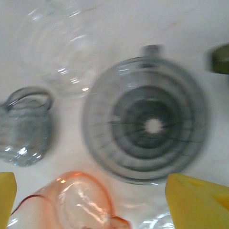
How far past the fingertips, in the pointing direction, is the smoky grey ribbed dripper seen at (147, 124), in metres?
0.130m
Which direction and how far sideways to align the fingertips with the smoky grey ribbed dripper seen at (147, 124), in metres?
0.069m to the right
